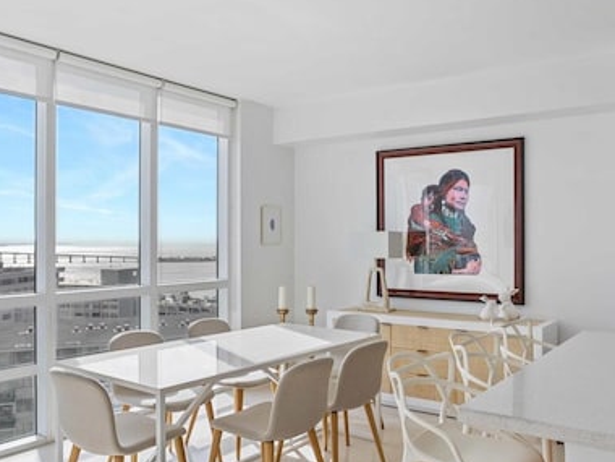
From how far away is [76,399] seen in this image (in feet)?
7.98

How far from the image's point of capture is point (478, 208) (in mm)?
4693

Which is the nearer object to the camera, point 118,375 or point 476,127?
point 118,375

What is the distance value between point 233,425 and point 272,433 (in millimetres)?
254

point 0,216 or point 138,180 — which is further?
point 138,180

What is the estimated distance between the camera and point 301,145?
5.65 meters

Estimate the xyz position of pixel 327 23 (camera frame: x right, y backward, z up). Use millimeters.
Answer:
(119, -3395, 1218)

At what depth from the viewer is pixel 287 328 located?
4.00 meters

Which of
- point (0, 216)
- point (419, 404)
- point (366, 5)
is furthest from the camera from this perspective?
point (419, 404)

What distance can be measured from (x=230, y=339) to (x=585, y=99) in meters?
2.92

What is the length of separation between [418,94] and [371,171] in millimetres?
905

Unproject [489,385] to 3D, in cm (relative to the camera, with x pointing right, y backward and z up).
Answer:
(71, -218, -60)

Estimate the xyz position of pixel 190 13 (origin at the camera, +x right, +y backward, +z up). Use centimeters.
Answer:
(-66, -325, 122)

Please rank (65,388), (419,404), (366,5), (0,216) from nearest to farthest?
(65,388) < (366,5) < (0,216) < (419,404)

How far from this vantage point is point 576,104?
400cm

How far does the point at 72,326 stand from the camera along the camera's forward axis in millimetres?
4050

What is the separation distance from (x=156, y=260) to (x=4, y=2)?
2.13 metres

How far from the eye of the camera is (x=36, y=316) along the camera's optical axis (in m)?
3.86

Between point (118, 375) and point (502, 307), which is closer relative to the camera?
point (118, 375)

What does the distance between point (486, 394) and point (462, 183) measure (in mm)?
3414

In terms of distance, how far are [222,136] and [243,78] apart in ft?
2.62

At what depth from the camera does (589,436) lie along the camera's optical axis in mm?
1227

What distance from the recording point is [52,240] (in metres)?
3.93
